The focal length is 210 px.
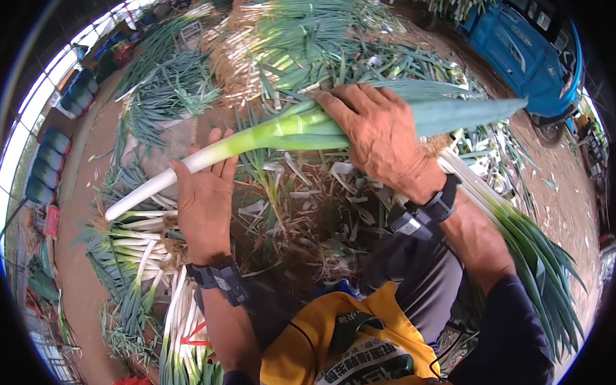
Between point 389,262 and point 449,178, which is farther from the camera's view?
point 389,262

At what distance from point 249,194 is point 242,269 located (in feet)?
1.127

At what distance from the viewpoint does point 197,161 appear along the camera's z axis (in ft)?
0.789

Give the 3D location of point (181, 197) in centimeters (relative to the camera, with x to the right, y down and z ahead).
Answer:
(-16.0, 0.7, 22.6)

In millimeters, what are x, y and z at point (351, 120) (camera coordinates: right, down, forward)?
(46, -75, 203)

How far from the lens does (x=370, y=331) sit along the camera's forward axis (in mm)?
366

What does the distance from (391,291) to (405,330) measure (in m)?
0.118

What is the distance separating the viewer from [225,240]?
0.263 m

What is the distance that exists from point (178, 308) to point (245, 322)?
17.62 inches

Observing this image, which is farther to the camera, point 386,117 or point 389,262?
point 389,262

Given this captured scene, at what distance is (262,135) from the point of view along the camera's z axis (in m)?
0.237

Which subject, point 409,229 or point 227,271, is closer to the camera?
point 227,271

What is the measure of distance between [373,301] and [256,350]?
326 millimetres

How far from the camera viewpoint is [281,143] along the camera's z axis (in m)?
0.240

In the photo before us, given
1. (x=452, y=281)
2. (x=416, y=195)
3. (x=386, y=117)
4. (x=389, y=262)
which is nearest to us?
(x=386, y=117)

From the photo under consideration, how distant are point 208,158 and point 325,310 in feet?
1.390

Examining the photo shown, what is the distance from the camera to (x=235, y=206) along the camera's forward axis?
920mm

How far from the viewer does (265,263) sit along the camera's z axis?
0.798 meters

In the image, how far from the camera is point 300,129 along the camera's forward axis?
240 millimetres

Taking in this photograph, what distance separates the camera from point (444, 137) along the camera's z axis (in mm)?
570

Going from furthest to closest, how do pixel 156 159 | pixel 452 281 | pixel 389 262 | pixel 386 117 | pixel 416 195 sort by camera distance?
pixel 156 159, pixel 389 262, pixel 452 281, pixel 416 195, pixel 386 117

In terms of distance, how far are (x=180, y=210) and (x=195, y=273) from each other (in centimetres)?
9.5

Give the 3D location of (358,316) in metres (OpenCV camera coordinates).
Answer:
(0.122, 0.303, 0.426)
